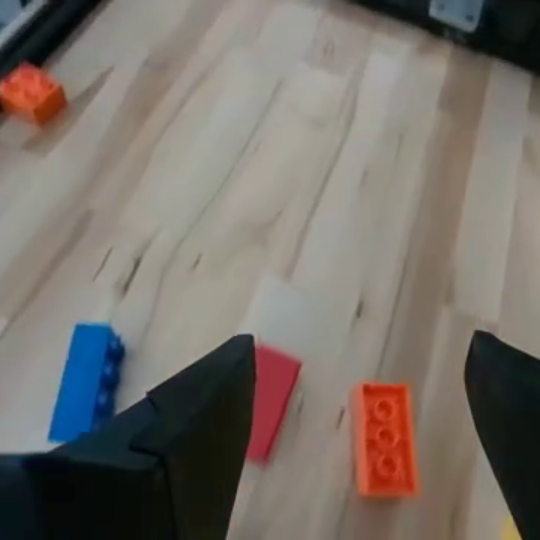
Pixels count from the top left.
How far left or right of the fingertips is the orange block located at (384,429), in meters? 0.032 m to the right
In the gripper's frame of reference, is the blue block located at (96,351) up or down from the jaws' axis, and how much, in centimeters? 7.6 cm down
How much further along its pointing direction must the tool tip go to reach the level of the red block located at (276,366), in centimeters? 15.4 cm
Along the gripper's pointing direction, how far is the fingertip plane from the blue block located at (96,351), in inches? 5.5 in
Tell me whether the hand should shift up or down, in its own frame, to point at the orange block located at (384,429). down
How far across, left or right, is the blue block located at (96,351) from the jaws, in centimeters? 13.1 cm to the left
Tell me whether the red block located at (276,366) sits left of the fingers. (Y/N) Y
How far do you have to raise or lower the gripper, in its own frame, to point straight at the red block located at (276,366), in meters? 0.093 m down
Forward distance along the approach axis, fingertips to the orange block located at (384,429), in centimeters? 14.6 cm
